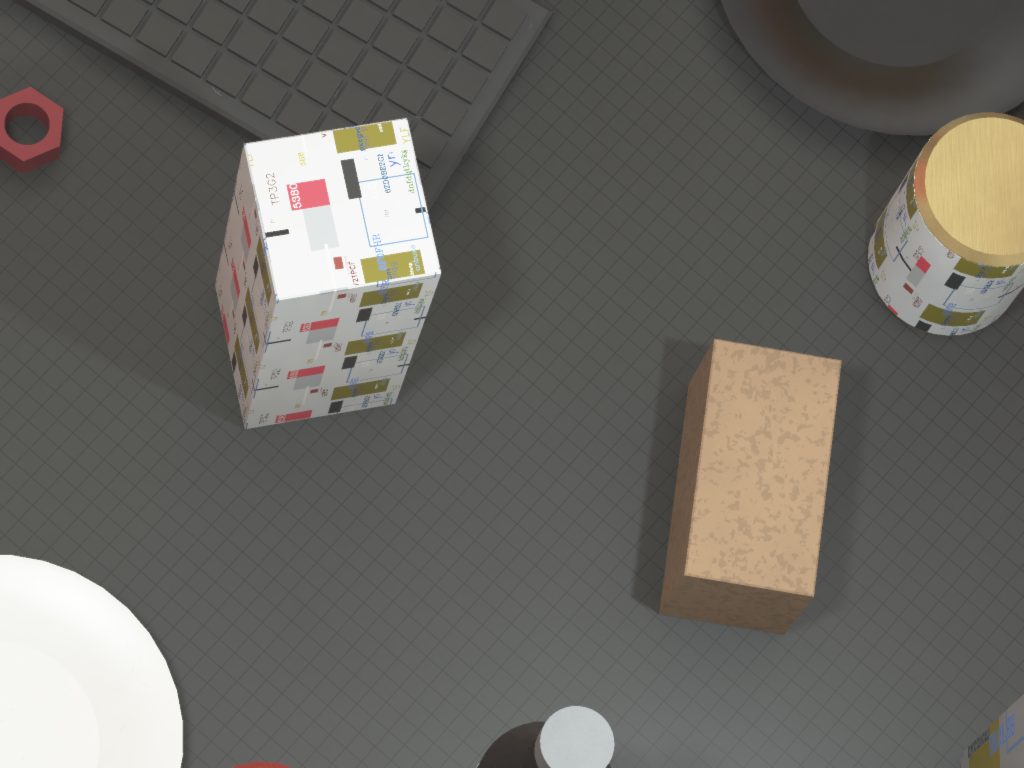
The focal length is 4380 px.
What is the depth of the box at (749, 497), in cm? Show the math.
Actual size ≈ 13.0 cm
Opposite edges: (733, 625), (769, 348)
Size in the image = √((769 - 733)² + (625 - 348)²) = 279 px
Distance from the camera = focal length · actual size / size in the image = 4380 · 13.0 / 279 = 204.1 cm
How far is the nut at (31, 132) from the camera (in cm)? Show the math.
Actual size ≈ 3.8 cm
Opposite edges: (31, 87), (31, 169)
Size in the image = 169 - 87 = 82 px
Distance from the camera = focal length · actual size / size in the image = 4380 · 3.8 / 82 = 203.0 cm
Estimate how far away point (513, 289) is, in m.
2.049
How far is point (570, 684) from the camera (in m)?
1.996
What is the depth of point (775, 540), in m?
1.955
